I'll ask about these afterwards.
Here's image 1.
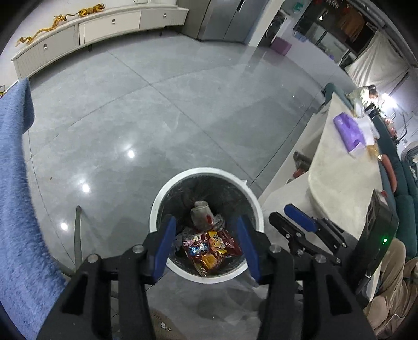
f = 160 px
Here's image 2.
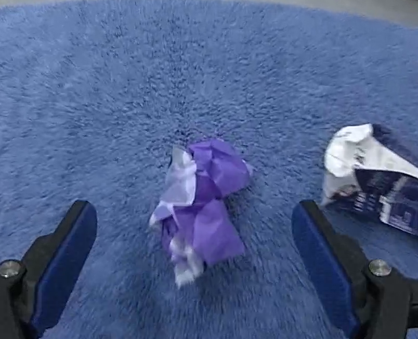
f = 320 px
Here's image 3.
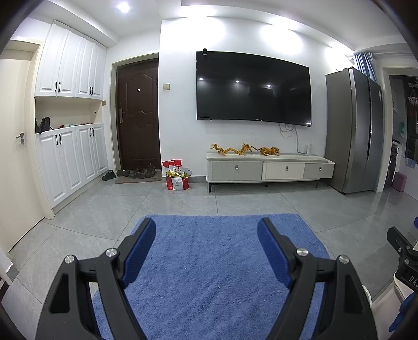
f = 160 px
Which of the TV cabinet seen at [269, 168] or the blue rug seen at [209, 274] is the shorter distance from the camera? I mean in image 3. the blue rug
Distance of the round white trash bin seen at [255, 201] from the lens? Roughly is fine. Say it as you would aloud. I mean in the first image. thirty-six centimetres
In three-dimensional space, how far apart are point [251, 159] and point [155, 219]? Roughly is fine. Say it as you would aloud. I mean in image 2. seven centimetres
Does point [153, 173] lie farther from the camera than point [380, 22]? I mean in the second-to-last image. no
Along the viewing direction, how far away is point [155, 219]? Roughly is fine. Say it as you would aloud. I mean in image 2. fourteen centimetres
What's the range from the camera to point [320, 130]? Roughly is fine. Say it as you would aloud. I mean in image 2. twenty-one centimetres
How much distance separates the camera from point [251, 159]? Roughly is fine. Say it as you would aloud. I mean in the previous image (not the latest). nineteen centimetres
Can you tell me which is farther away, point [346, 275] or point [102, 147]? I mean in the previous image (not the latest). point [102, 147]
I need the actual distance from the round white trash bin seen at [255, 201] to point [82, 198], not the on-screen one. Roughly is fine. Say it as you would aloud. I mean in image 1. fifty-eight centimetres
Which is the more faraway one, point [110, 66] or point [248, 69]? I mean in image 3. point [110, 66]
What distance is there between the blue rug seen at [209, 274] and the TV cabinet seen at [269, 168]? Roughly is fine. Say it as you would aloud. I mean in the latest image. one hundred sixty-four centimetres
